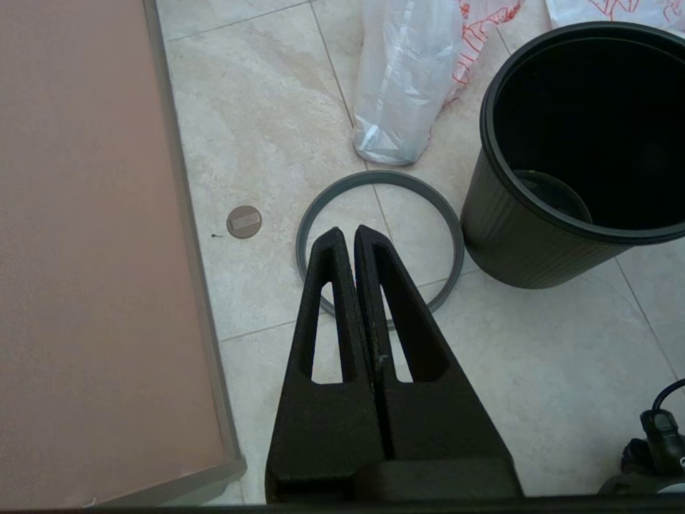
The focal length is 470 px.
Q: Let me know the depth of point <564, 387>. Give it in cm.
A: 70.6cm from the camera.
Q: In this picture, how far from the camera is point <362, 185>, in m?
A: It's about 0.837m away.
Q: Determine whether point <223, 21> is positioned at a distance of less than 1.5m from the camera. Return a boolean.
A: True
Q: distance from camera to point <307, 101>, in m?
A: Point <307, 101> sits about 0.912m away.
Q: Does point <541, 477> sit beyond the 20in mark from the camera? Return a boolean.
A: True
